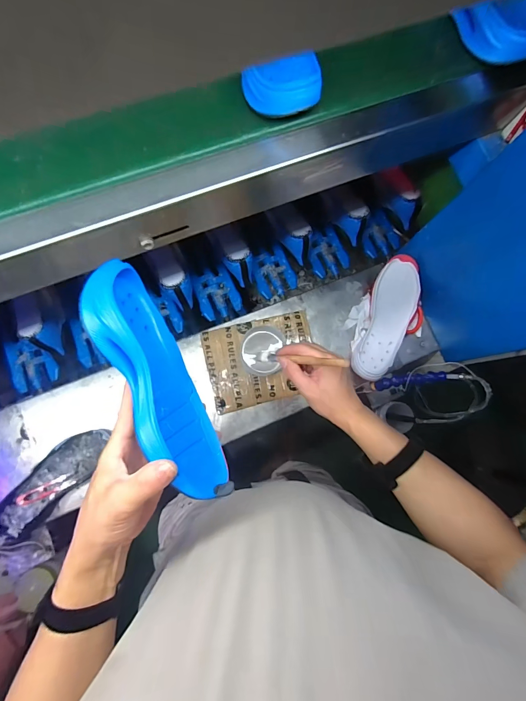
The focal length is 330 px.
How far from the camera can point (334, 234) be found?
33.20 inches

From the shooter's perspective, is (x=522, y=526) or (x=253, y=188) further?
(x=522, y=526)

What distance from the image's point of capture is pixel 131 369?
31.6 centimetres

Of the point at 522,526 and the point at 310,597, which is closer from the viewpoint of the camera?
the point at 310,597

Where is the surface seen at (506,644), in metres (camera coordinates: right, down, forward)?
(0.154, 0.186, 0.209)

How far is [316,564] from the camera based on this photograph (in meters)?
0.29

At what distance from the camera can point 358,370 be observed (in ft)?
2.35

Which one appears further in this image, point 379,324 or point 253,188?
point 379,324

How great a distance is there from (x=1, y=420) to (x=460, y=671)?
79.8 centimetres

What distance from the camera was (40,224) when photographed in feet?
1.11

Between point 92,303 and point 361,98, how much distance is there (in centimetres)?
37.8

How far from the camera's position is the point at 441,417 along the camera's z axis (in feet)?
2.67

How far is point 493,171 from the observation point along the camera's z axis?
1.663 feet

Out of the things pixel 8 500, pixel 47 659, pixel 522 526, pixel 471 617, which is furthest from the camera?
pixel 522 526

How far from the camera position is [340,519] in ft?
1.19

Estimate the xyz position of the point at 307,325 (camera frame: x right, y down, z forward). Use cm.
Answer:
(10.1, -5.7, 74.3)

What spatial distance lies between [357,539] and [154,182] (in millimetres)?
419

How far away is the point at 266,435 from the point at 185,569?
1177 millimetres

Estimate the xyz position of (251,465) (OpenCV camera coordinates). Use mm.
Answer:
(-54, 518, 1484)

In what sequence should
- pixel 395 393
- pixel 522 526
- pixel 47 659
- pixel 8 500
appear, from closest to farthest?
pixel 47 659
pixel 8 500
pixel 395 393
pixel 522 526

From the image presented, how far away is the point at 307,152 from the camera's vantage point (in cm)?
37.5

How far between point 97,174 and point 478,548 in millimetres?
574

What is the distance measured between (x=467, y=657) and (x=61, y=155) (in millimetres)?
547
